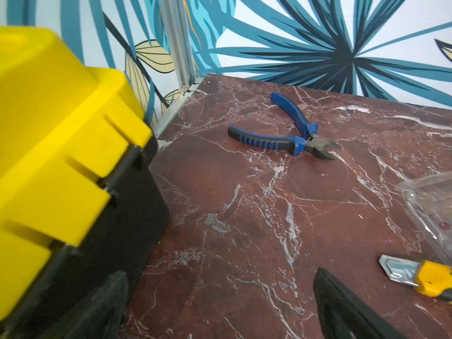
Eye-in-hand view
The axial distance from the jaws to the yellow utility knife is 4.1 cm.
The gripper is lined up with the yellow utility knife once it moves 18.2 cm right and 6.5 cm down.
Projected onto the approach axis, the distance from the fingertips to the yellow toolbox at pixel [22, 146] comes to 0.5 cm.
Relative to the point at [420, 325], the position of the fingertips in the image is higher.
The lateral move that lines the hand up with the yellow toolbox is 7.4 cm left.
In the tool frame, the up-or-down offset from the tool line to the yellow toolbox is 6.3 cm up.
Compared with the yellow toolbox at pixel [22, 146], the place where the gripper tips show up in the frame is lower.
